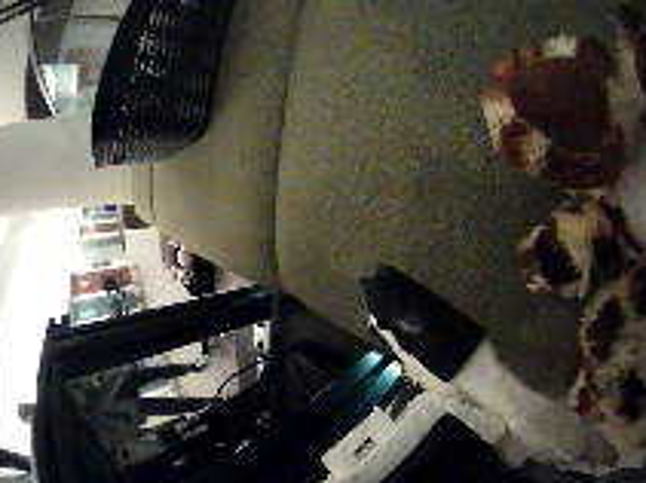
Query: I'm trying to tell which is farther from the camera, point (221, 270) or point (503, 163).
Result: point (221, 270)
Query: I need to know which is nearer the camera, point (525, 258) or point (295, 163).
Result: point (525, 258)
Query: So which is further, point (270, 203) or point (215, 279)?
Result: point (215, 279)
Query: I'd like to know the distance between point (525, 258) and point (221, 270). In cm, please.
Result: 143.5 centimetres
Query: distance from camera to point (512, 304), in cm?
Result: 9.3 centimetres
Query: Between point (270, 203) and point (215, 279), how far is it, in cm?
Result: 136.5 centimetres
